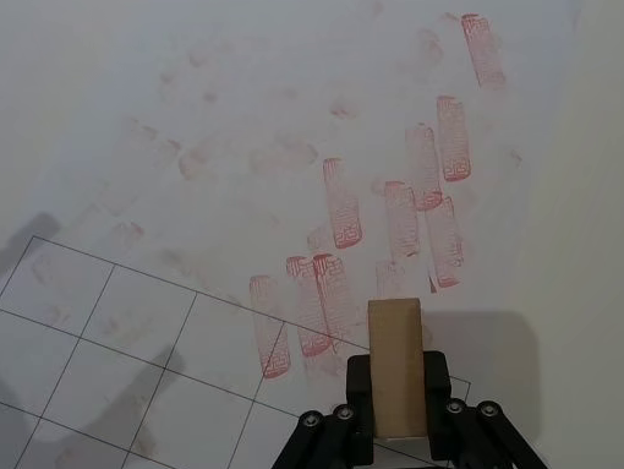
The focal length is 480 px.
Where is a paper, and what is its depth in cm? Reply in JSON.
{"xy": [310, 137], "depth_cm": 19.3}
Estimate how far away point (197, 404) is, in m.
0.172
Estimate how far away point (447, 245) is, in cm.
18.2
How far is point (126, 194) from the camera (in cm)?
19.1
